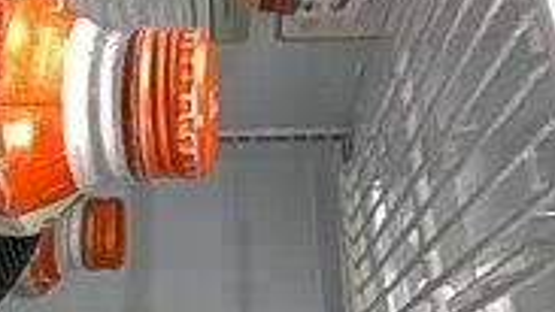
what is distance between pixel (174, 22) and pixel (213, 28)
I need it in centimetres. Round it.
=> about 2 centimetres
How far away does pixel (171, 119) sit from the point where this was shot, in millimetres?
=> about 130 millimetres
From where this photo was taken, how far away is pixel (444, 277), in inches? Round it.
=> about 11 inches
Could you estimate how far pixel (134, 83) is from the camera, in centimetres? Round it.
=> about 13 centimetres
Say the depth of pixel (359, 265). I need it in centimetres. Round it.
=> about 46 centimetres
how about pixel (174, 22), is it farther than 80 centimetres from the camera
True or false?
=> false
